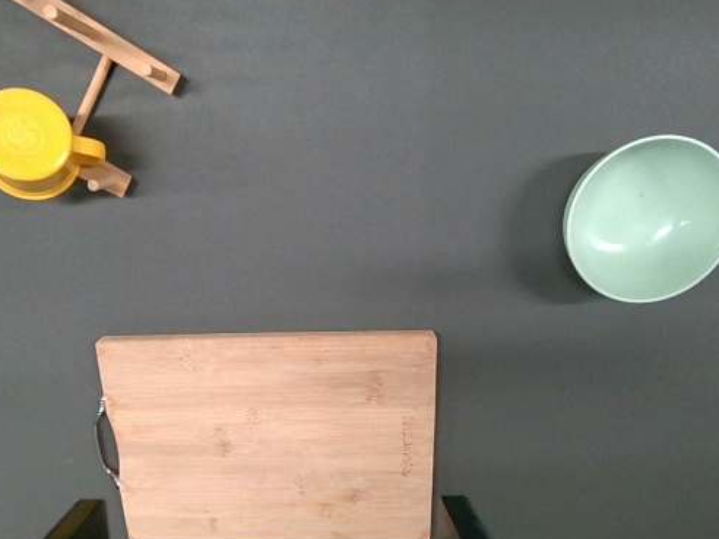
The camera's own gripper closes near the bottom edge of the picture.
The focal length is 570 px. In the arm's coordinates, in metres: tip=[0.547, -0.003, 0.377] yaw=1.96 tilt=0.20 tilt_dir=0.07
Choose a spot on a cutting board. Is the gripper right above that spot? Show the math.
Cutting board: pixel (293, 438)
Going straight down, the gripper lands at: (326, 272)
Offset right in the picture ≈ -0.035 m
Offset up in the picture ≈ -0.169 m
Picture right, in the arm's axes = (cos(yaw), sin(yaw)) = (cos(1.96), sin(1.96)) = (-0.379, 0.925)
Picture up, in the arm's axes = (-sin(yaw), cos(yaw)) = (-0.925, -0.379)
Move = offset right * picture right + offset up * picture up = -0.035 * (-0.379, 0.925) + (-0.169) * (-0.925, -0.379) = (0.170, 0.032) m
Goal = tip + move = (0.547, -0.003) + (0.170, 0.032) = (0.717, 0.029) m
Distance to move = sqrt(0.170^2 + 0.032^2) = 0.173 m
Lined up (within 0.02 m)? 0.173 >= 0.02, so no
